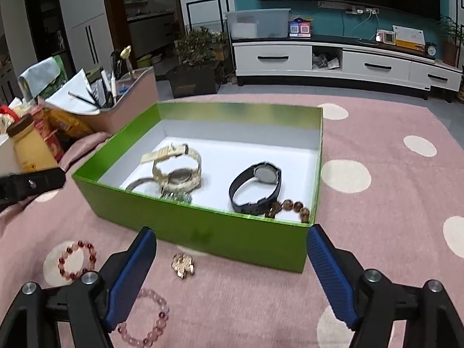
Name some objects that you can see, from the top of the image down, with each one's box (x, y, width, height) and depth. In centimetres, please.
- clear plastic bin: [226, 8, 64, 31]; 153.5 cm
- white TV cabinet: [233, 36, 228, 63]; 147.0 cm
- pink desk organizer: [76, 67, 83, 67]; 51.2 cm
- green box: [73, 102, 250, 170]; 37.7 cm
- beige wristwatch: [140, 144, 61, 49]; 30.0 cm
- black wristwatch: [229, 162, 53, 54]; 28.8 cm
- brown bead bracelet: [265, 199, 45, 25]; 25.8 cm
- red bead bracelet: [58, 240, 38, 40]; 24.3 cm
- gold brooch: [172, 253, 22, 26]; 20.9 cm

